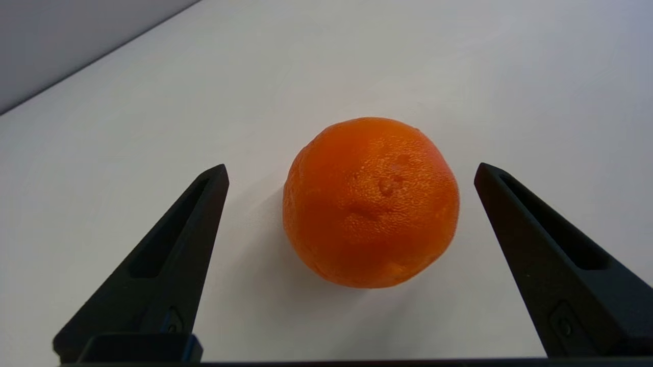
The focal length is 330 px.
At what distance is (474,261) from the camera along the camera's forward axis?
0.636ft

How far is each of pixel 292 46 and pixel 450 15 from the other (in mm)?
113

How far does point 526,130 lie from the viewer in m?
0.217

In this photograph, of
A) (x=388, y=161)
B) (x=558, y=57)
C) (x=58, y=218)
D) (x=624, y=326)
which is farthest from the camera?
(x=558, y=57)

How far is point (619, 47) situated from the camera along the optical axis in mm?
244

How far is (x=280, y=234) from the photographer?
18.0 cm

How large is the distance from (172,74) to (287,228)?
0.122 meters

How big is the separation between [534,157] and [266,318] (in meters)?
0.194

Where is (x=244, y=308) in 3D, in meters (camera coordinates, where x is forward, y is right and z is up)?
(0.170, -0.045, -0.062)

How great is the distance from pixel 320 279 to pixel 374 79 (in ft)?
0.413

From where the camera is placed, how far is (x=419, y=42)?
218mm

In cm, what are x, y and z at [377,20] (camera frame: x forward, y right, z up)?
(21.6, 3.0, 11.1)

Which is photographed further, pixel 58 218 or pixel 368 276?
pixel 58 218

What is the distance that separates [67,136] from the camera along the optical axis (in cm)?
17.3

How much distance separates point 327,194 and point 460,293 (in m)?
0.120

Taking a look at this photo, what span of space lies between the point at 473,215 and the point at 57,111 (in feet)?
0.792

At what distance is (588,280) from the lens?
0.231ft

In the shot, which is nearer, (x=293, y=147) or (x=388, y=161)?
(x=388, y=161)

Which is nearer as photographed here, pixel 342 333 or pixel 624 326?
pixel 624 326

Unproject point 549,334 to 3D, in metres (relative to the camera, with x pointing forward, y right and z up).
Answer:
(0.081, 0.054, -0.036)

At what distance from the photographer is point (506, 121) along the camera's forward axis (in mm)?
216

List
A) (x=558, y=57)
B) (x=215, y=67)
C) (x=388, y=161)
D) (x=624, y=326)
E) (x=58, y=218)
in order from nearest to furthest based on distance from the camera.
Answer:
(x=624, y=326)
(x=388, y=161)
(x=58, y=218)
(x=215, y=67)
(x=558, y=57)

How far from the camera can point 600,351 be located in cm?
6.5
